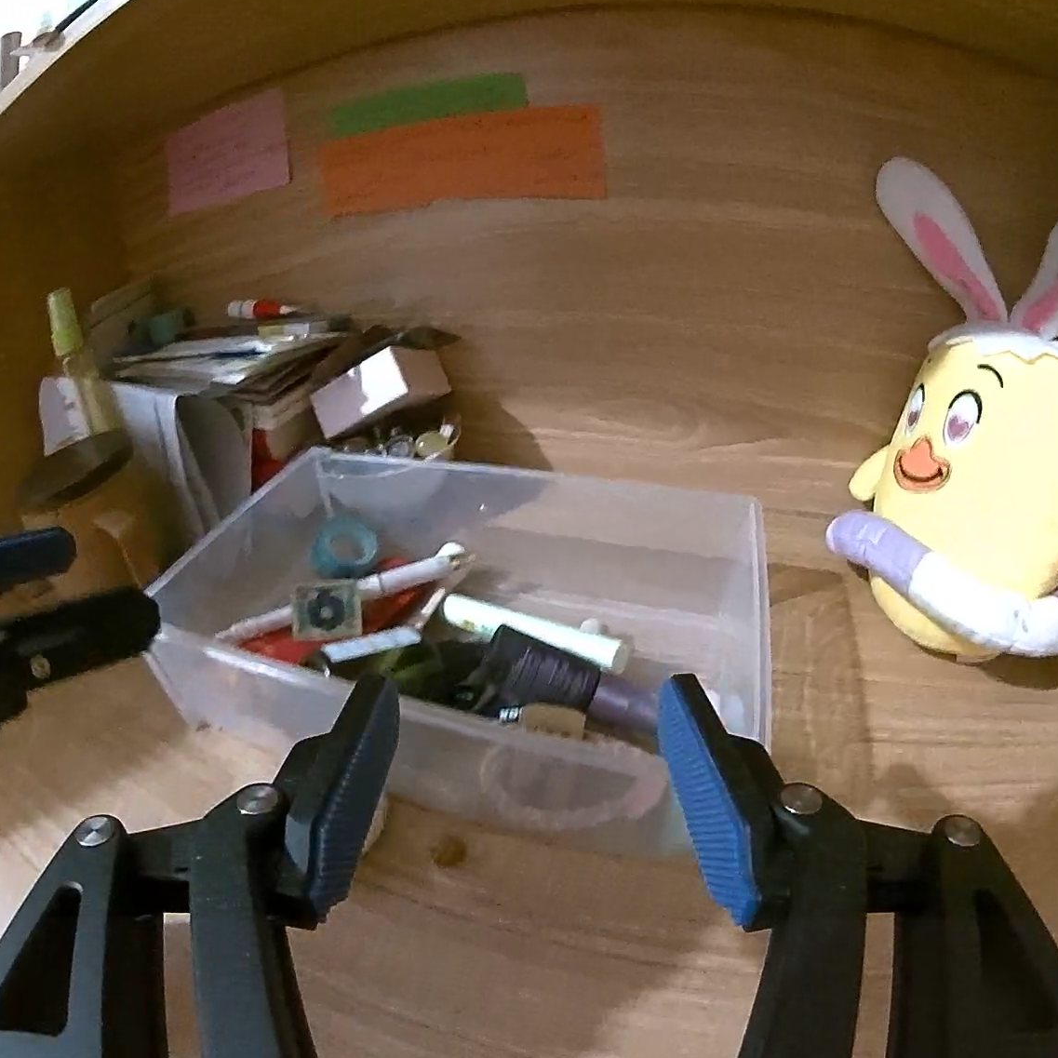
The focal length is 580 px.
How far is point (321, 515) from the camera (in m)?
0.345
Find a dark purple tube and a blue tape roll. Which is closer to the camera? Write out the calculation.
Dark purple tube: at (562, 674), depth: about 22.1 cm
Blue tape roll: at (345, 548), depth: about 33.4 cm
Comparison: 22.1 < 33.4
Answer: dark purple tube
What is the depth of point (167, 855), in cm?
6.4
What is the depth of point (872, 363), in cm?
31.0
